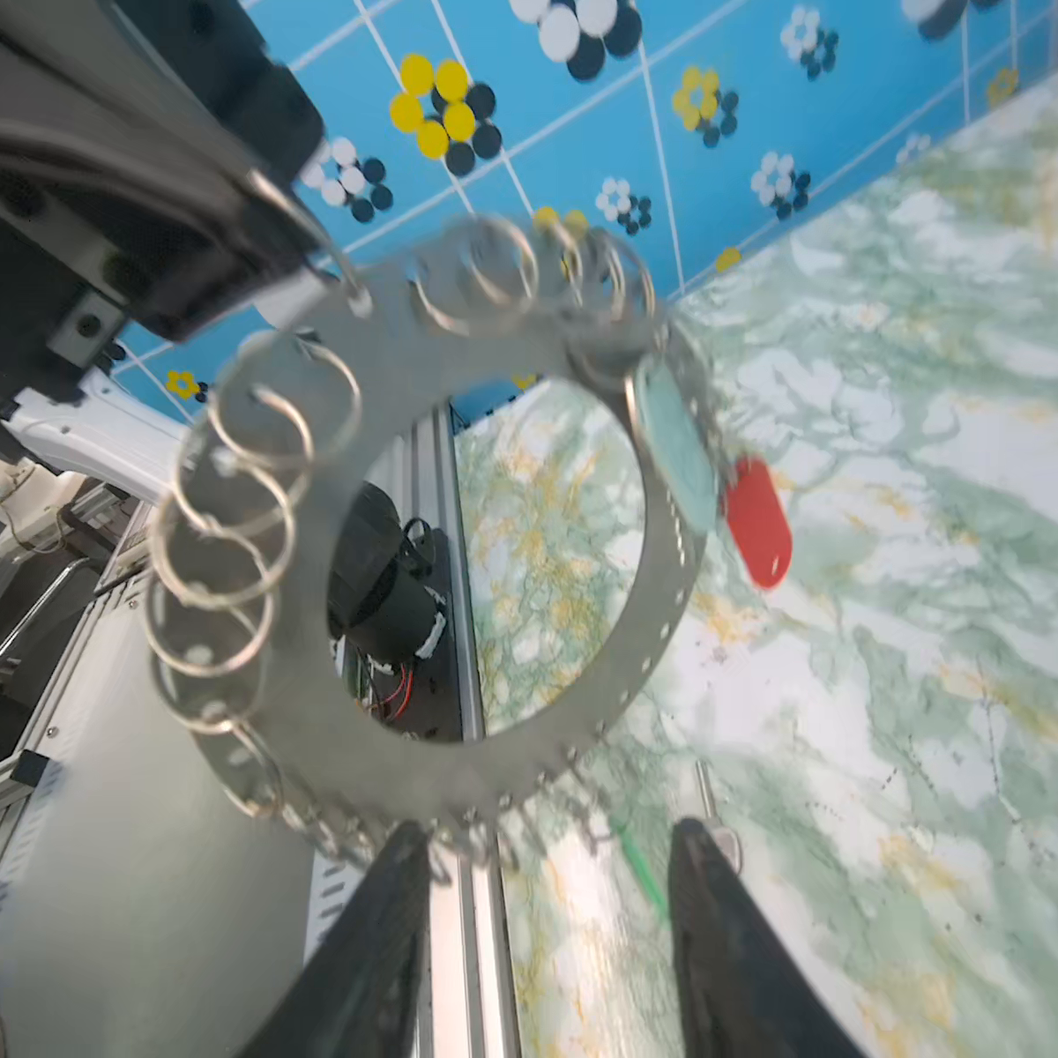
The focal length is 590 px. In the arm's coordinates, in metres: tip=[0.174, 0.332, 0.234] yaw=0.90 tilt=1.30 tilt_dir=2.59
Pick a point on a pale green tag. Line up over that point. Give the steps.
Pale green tag: at (671, 447)
Where the gripper would land: (772, 1037)
Offset right in the picture: about 0.036 m (measured in the arm's xy plane; from this camera angle, the point appears left of the landing spot)
Offset up in the picture: about 0.068 m
Picture right, in the arm's axes = (cos(yaw), sin(yaw)) = (cos(0.90), sin(0.90)) = (0.622, 0.783)
Picture up, in the arm's axes = (-sin(yaw), cos(yaw)) = (-0.783, 0.622)
Move = offset right * picture right + offset up * picture up = 0.036 * (0.622, 0.783) + 0.068 * (-0.783, 0.622) = (-0.031, 0.070) m
New position = tip + move = (0.174, 0.332) + (-0.031, 0.070) = (0.143, 0.402) m
Length of the move = sqrt((-0.031)^2 + 0.070^2) = 0.077 m
Lined up to begin with (within 0.02 m)? 0.077 >= 0.02, so no
